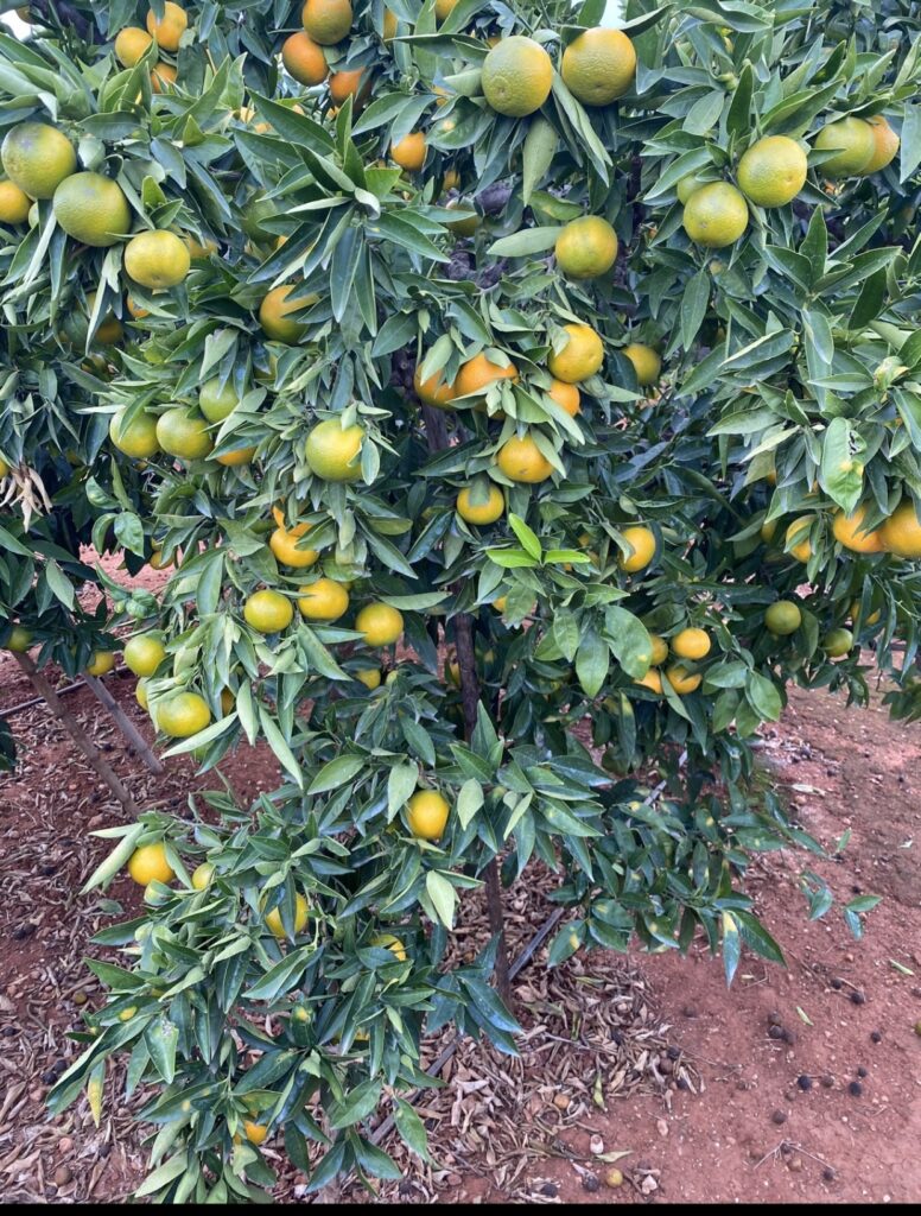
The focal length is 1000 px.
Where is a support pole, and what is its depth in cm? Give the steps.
Pixel: (78, 735)
Edges: (18, 654), (138, 815)
Apparent size = √((138 − 18)² + (815 − 654)²) = 201 px
True size ≈ 37.0 cm
Depth = focal length × true size ÷ apparent size = 1000 × 37.0 ÷ 201 = 184.1 cm
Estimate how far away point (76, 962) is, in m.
1.82
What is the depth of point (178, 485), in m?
0.98
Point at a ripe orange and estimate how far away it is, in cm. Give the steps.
Pixel: (516, 77)
Edges: (510, 116), (522, 37)
Apparent size = √((522 − 510)² + (116 − 37)²) = 80 px
True size ≈ 6.6 cm
Depth = focal length × true size ÷ apparent size = 1000 × 6.6 ÷ 80 = 82.5 cm
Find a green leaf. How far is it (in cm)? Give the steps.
Pixel: (538, 154)
Edges: (525, 206), (546, 119)
Apparent size = √((546 − 525)² + (206 − 119)²) = 89 px
True size ≈ 7.7 cm
Depth = focal length × true size ÷ apparent size = 1000 × 7.7 ÷ 89 = 86.5 cm
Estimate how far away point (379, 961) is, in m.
1.06
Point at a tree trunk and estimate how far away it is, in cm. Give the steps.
Pixel: (470, 726)
Edges: (426, 405), (509, 1004)
Apparent size = √((509 − 426)² + (1004 − 405)²) = 605 px
True size ≈ 76.3 cm
Depth = focal length × true size ÷ apparent size = 1000 × 76.3 ÷ 605 = 126.1 cm
